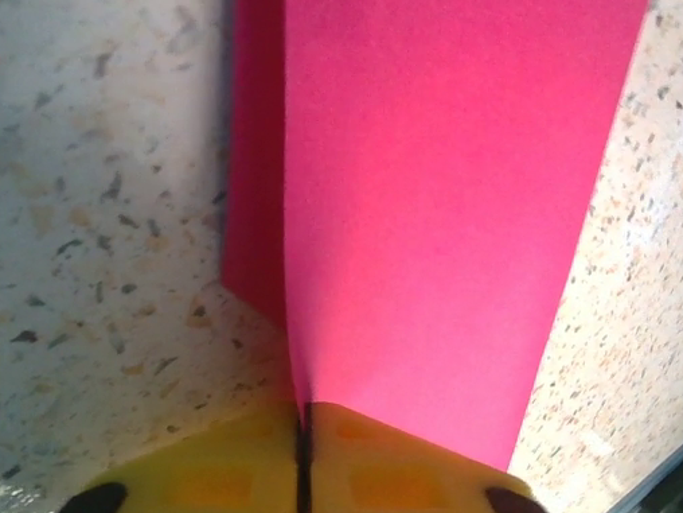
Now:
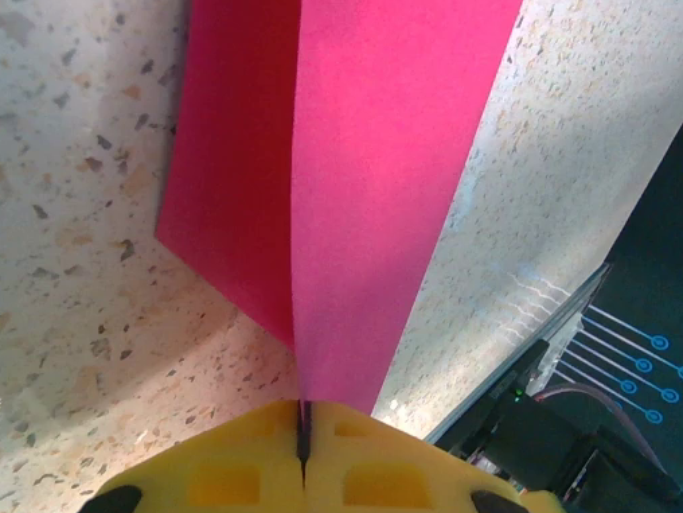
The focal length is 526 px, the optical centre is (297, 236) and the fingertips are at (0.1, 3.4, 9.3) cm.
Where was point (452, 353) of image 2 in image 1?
[651, 404]
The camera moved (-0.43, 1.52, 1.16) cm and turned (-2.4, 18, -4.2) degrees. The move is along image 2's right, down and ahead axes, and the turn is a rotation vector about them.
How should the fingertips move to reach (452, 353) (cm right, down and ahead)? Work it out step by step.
Match in image 1: (651, 404)
Lens distortion: small, but there's too little parallax to triangulate reliably
Depth ≈ 26.5 cm
Right of the camera = (x − centre x) × depth / focal length = (452 − 297) × 26.5 / 526 = 7.8 cm
Down from the camera = (y − centre y) × depth / focal length = (353 − 236) × 26.5 / 526 = 5.9 cm
From the fingertips = (right, down, depth) − fingertips = (7.8, 5.9, 26.5) − (0.1, 3.4, 9.3) = (7.7, 2.5, 17.2) cm
Between the fingers? no
